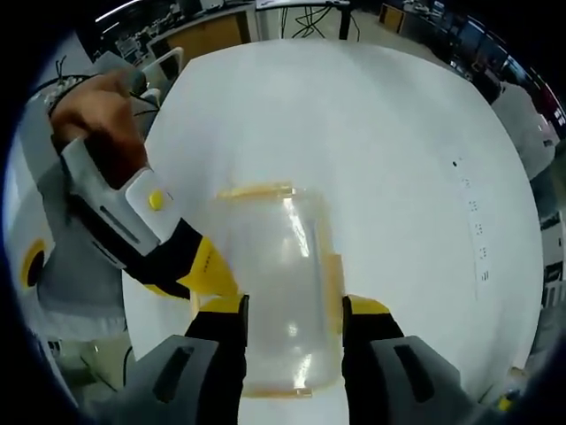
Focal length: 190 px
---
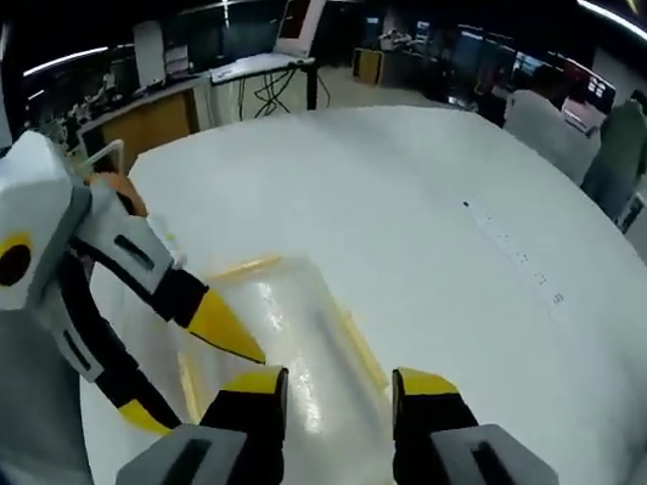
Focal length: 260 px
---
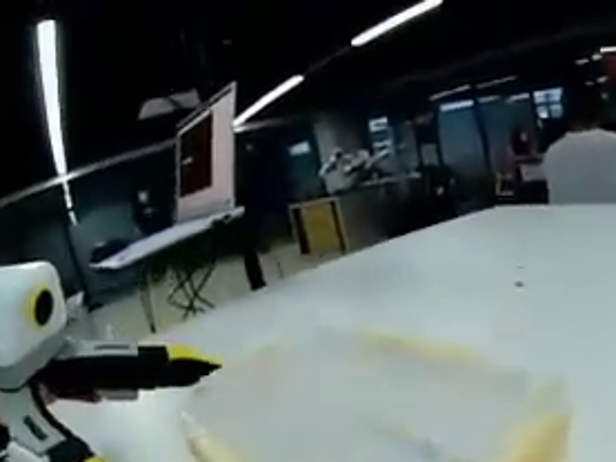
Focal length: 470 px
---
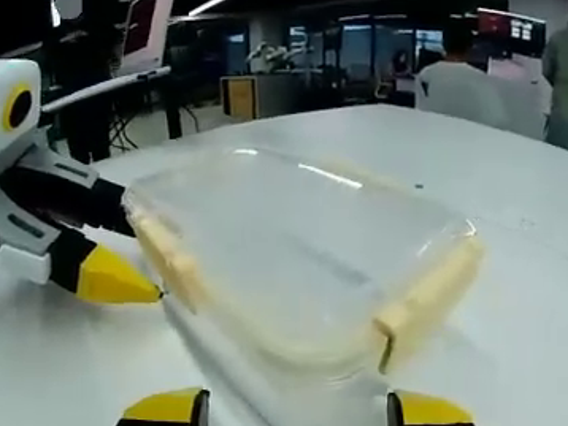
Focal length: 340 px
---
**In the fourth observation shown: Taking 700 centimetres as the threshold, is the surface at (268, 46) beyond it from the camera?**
no

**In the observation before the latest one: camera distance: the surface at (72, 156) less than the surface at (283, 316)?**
no

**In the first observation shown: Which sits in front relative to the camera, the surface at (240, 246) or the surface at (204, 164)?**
The surface at (240, 246), it seems.

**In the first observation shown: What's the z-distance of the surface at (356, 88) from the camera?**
Around 28.7 centimetres.

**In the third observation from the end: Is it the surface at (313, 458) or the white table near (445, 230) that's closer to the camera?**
the surface at (313, 458)

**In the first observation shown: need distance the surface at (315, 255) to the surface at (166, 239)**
About 16.1 centimetres.

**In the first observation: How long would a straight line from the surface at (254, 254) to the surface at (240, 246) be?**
My estimate is 1.9 centimetres.

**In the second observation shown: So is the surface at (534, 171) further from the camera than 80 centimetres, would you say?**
no

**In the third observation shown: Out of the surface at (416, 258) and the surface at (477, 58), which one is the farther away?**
I'd go with the surface at (477, 58).

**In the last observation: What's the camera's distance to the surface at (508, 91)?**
That's 99.7 centimetres.

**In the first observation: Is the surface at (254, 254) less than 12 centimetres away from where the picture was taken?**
no

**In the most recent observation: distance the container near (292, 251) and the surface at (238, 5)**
I'd say 622.4 centimetres.

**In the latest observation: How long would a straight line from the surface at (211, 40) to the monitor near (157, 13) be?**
Roughly 530.0 centimetres in a straight line.

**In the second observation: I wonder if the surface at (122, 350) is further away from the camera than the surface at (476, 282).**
no

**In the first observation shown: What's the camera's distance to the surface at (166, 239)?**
6.8 centimetres or so.

